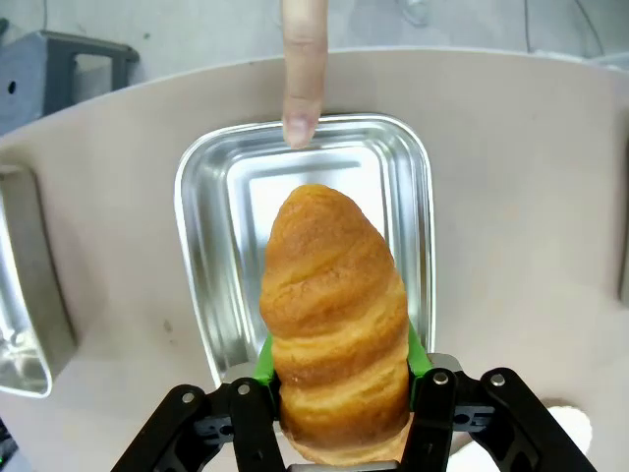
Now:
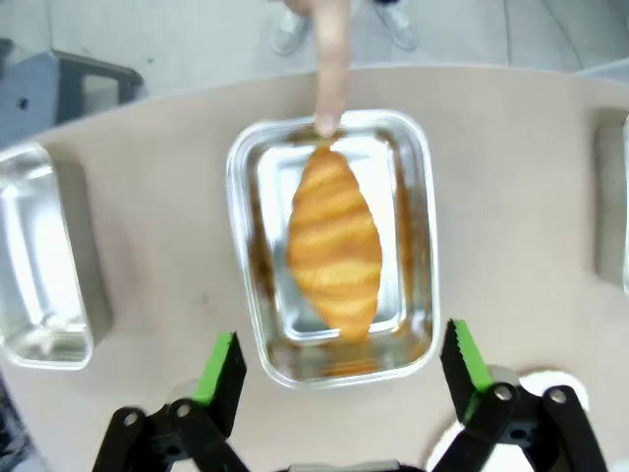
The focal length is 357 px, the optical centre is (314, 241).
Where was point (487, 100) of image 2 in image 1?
[510, 95]
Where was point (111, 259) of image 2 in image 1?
[69, 276]
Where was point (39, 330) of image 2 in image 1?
[11, 346]
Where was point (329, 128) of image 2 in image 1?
[301, 136]
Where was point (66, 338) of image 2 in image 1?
[35, 356]
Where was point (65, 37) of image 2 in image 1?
[60, 15]
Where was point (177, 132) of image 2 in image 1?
[129, 134]
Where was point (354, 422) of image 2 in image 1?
hidden
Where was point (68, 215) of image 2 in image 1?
[16, 236]
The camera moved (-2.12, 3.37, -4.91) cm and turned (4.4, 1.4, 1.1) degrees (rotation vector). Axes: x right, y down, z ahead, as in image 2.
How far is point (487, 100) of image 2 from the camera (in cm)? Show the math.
Same point in image 1: (510, 95)
Lens distortion: too large to triangulate
Estimated depth ≈ 26.2 cm
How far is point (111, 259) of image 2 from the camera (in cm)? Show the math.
Same point in image 1: (69, 276)
Lens distortion: too large to triangulate
Estimated depth ≈ 27.5 cm
